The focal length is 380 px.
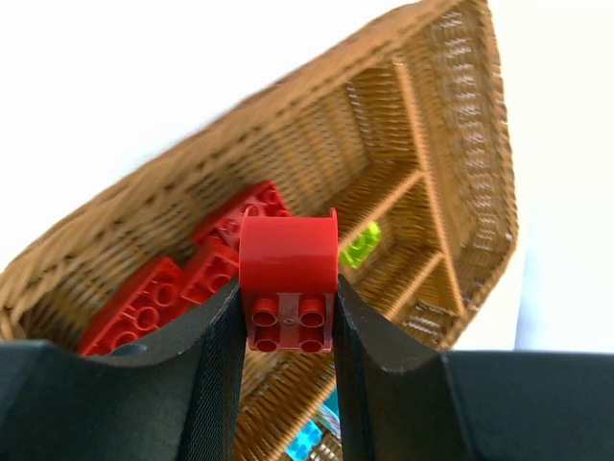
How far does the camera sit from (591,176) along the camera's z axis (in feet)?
1.729

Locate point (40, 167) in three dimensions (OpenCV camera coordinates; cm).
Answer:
(-13.0, -3.2, 18.2)

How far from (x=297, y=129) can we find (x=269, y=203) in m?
0.062

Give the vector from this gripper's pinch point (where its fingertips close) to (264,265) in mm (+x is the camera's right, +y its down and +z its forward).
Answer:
(-7, -8, -35)

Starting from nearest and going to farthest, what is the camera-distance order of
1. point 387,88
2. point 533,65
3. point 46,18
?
1. point 46,18
2. point 387,88
3. point 533,65

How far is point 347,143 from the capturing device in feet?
0.979

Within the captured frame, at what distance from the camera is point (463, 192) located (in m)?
0.414

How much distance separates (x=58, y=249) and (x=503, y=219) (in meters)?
0.410

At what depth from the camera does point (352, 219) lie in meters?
0.264

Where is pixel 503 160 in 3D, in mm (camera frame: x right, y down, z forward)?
(194, -71, 367)

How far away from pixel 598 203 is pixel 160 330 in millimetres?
636

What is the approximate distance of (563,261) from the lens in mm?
591

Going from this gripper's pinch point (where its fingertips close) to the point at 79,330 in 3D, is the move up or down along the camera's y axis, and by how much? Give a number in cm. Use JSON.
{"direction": "down", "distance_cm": 3.6}

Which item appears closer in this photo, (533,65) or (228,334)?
(228,334)

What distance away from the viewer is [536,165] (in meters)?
0.559

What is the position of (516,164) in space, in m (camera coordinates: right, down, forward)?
(0.289, -0.093, 0.511)

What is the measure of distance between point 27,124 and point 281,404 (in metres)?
0.228

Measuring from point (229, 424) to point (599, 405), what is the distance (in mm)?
94

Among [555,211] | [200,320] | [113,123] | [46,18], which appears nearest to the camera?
[200,320]

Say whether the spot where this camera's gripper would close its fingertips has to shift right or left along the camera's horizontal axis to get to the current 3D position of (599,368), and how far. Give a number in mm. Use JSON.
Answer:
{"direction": "right", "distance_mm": 32}

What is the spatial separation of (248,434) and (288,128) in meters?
0.214

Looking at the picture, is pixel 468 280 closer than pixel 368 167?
No

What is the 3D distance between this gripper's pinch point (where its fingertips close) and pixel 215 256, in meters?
0.068

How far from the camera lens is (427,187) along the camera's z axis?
291mm

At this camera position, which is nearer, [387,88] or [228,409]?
[228,409]

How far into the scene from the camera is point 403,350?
0.075 metres

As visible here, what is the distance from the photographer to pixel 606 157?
50.7cm
